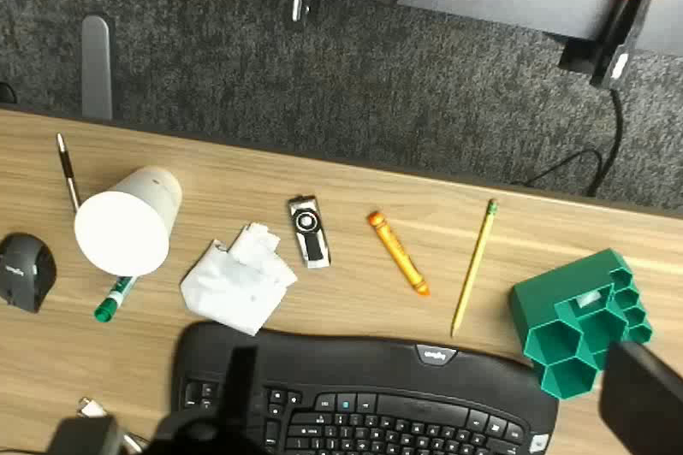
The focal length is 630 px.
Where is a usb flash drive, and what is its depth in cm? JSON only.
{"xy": [311, 232], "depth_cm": 67.8}
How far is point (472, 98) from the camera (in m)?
1.268
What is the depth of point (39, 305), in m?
0.740
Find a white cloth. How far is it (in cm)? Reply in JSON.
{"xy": [238, 280], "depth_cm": 71.6}
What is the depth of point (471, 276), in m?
0.695
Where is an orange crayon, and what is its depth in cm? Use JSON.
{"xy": [399, 254], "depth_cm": 67.8}
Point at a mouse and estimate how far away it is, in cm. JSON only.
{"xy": [23, 272], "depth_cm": 70.6}
